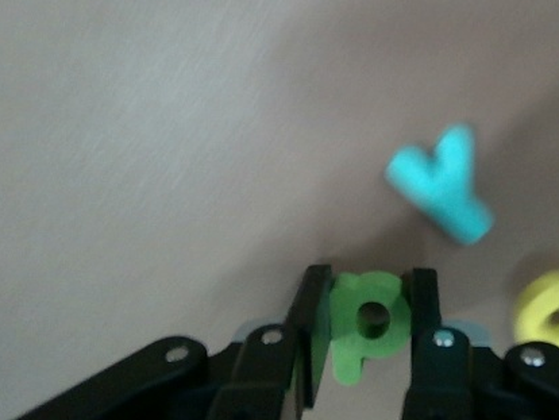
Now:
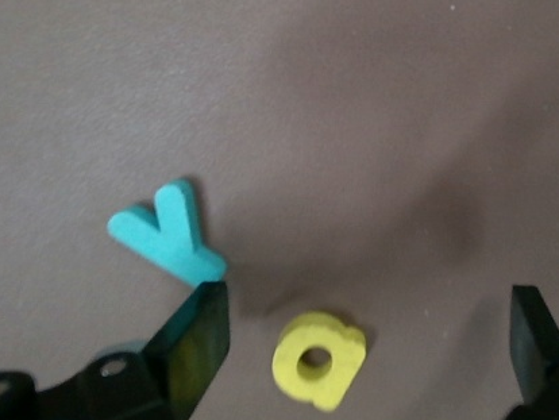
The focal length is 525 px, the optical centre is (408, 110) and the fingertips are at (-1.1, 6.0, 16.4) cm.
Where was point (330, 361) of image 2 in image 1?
out of view
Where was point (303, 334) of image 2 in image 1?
[552, 292]
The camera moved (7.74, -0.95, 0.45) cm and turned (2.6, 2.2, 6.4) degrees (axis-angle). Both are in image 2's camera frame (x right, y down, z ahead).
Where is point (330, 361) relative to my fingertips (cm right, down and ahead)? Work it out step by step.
In image 1: out of view, so can't triangulate
Estimated depth ≈ 16.1 cm
Right of the camera = (x - centre x) * depth / focal length = (330 - 408) * 16.1 / 525 = -2.4 cm
Down from the camera = (y - centre y) * depth / focal length = (361 - 110) * 16.1 / 525 = 7.7 cm
Offset = (right, down, depth) - fingertips = (-2.4, 7.7, 16.1) - (-1.1, 6.0, 16.4) = (-1.3, 1.7, -0.3) cm
Between the fingers? maybe
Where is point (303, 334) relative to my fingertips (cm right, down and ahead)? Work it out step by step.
In image 1: (552, 292)
Lens distortion: small
Corrected for the turn = (552, 292) rotated by (-2.6, -2.2, -6.4) degrees = (553, 301)
Parallax in x = 553 - 303 = 250 px
Pixels from centre = 553 - 408 = 145 px
Depth = (focal length * move right - pixels from centre * move ahead) / parallax = (525 * 7.74 - 145 * 0.45) / 250 = (4063.5 - 65.25) / 250 = 3998.25 / 250 = 16.0 cm
Right of the camera = (x - centre x) * depth / focal length = (303 - 408) * 16.0 / 525 = -3.2 cm
Down from the camera = (y - centre y) * depth / focal length = (334 - 110) * 16.0 / 525 = 6.8 cm
Offset = (right, down, depth) - fingertips = (-3.2, 6.8, 16.0) - (-1.1, 6.0, 16.4) = (-2.1, 0.8, -0.4) cm
Between the fingers? maybe
